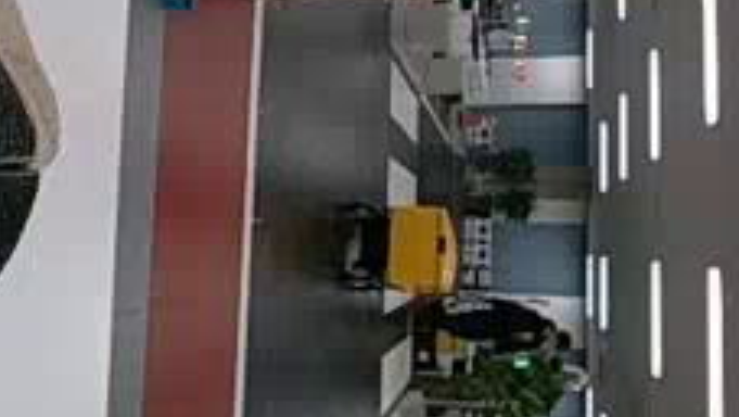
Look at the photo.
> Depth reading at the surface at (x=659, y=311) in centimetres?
814 centimeters.
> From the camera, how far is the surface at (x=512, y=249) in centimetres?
1467 centimeters.
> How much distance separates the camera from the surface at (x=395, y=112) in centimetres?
718 centimeters.
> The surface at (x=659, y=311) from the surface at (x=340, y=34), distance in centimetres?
519 centimeters.
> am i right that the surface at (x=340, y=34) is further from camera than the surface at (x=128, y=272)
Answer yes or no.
Yes.
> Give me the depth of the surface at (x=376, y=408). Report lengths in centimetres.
636 centimeters.
